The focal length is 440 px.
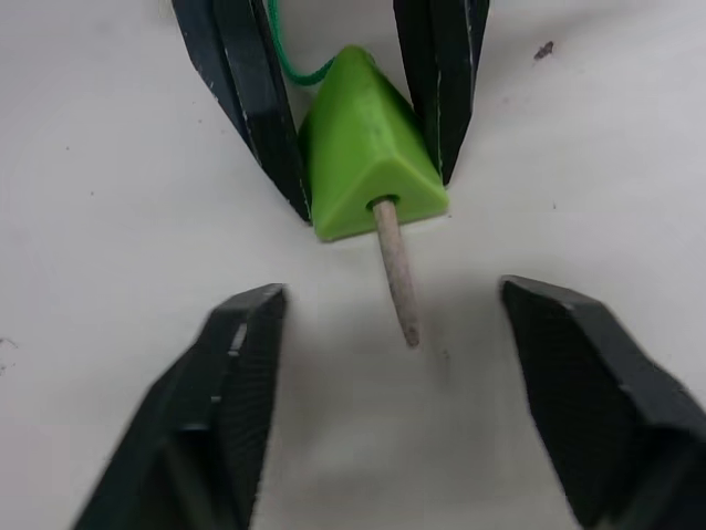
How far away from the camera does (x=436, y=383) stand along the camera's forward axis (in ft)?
0.32

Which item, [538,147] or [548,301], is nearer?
[548,301]

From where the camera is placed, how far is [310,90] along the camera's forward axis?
115 mm

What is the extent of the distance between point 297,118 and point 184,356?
2.75 inches

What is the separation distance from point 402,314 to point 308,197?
3.4cm

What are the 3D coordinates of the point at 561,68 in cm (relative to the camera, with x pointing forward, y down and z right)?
(11.5, -5.3, 5.6)

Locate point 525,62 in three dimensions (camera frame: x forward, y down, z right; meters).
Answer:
(0.115, -0.055, 0.046)

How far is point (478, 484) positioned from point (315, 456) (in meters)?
0.03

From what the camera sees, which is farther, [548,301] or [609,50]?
[609,50]

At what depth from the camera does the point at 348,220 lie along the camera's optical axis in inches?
3.82

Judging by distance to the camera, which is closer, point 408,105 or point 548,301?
point 548,301

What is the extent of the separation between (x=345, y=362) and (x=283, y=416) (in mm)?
18

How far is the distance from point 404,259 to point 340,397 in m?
0.03

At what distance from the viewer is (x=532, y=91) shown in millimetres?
113

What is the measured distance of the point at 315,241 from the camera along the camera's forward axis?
0.11 m

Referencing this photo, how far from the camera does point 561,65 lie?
0.378 ft

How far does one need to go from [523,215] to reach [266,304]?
2.55 inches

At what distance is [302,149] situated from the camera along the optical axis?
0.352 feet

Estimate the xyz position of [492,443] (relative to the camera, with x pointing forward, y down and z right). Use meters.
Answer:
(0.091, 0.038, 0.029)

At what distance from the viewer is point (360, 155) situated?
0.09 meters

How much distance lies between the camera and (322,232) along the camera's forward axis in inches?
3.91
